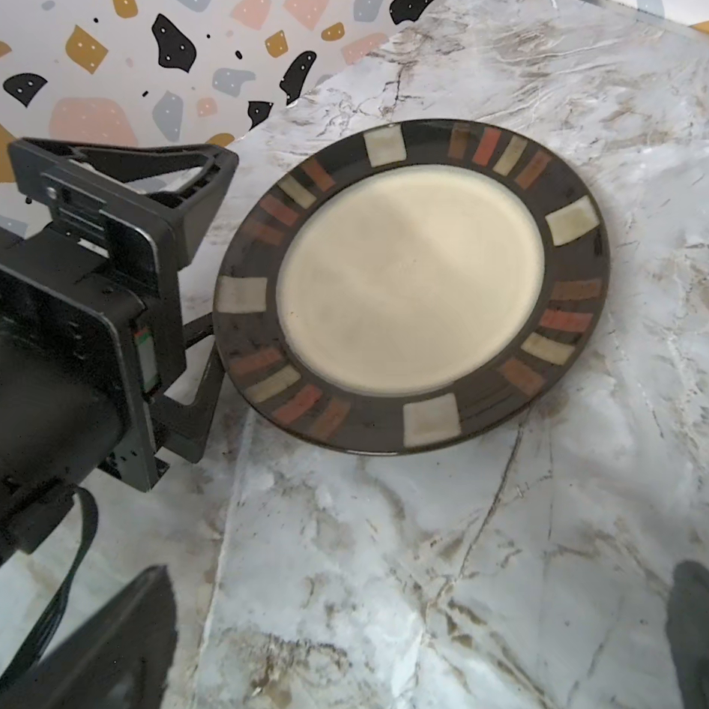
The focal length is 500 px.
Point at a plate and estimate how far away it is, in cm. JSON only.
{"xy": [411, 292], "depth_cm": 28.3}
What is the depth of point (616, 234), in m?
0.30
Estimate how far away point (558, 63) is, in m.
0.41
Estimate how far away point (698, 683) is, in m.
0.09
